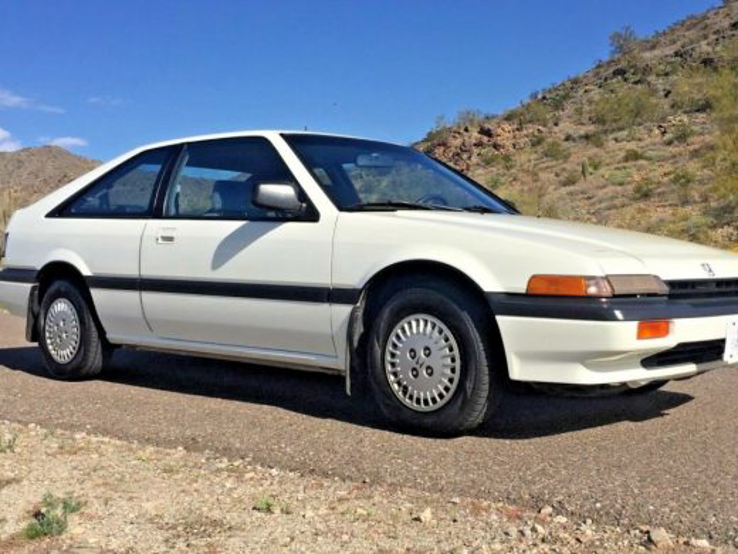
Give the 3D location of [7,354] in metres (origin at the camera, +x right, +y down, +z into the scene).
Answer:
(-3.05, 0.65, 8.37)

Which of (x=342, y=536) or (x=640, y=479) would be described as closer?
(x=342, y=536)

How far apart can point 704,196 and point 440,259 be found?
2799 cm

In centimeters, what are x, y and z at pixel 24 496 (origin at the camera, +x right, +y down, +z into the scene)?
(-134, 86, 387)

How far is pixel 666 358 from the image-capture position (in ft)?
14.9

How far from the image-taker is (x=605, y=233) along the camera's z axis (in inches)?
200

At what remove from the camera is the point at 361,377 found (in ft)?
16.8

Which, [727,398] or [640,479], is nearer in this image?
[640,479]

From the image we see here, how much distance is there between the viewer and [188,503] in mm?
3738

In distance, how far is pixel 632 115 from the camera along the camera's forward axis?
4804 centimetres

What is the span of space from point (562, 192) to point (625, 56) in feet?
87.2

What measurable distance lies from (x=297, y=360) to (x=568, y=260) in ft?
5.53

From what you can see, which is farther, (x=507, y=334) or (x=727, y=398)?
(x=727, y=398)

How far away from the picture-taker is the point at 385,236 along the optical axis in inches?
194

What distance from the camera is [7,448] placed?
4.66 meters

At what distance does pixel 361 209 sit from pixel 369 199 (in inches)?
6.7

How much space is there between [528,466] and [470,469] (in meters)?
0.26

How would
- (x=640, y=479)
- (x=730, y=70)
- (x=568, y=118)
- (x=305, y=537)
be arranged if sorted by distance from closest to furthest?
(x=305, y=537) < (x=640, y=479) < (x=730, y=70) < (x=568, y=118)

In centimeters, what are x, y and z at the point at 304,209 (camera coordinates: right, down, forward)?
(-35, -36, 527)

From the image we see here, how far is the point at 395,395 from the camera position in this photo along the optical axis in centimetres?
485

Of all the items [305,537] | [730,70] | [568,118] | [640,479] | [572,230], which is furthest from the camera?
[568,118]

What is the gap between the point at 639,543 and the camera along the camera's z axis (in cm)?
324

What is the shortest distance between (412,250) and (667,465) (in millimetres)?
1540
